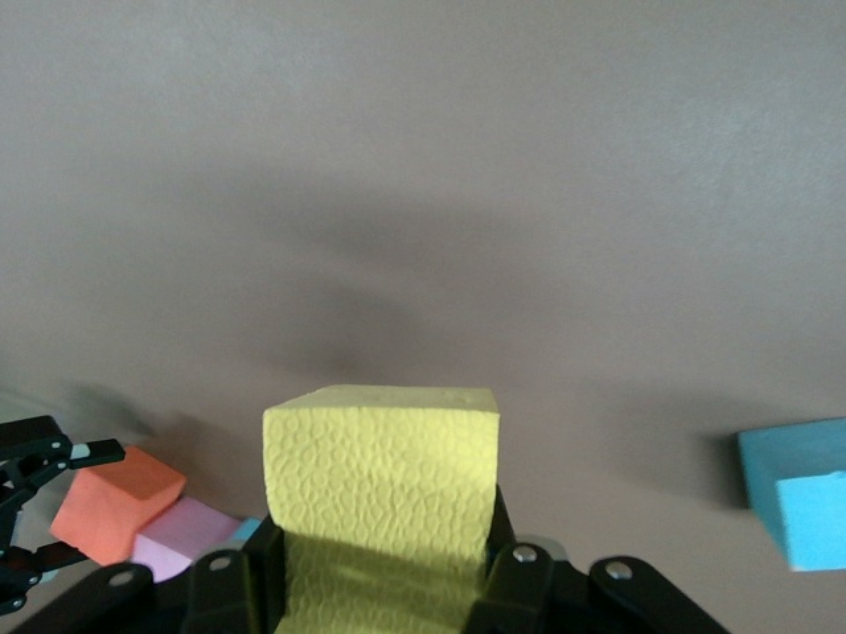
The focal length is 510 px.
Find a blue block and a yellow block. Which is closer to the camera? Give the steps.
Blue block: at (795, 462), depth ≈ 28.3 cm
Yellow block: at (380, 474), depth ≈ 12.3 cm
Comparison: 12.3 < 28.3
Answer: yellow block
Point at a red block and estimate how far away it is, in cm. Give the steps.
Pixel: (113, 498)
Edges: (75, 478), (145, 522)
Apparent size = √((145 - 75)² + (522 - 478)²) = 83 px
True size ≈ 6.4 cm
Distance = focal length · true size / apparent size = 510 · 6.4 / 83 = 39.3 cm
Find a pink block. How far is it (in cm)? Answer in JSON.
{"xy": [189, 527], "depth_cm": 41.5}
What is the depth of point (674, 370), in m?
0.327
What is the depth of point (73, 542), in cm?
40.5
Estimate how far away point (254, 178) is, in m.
0.361
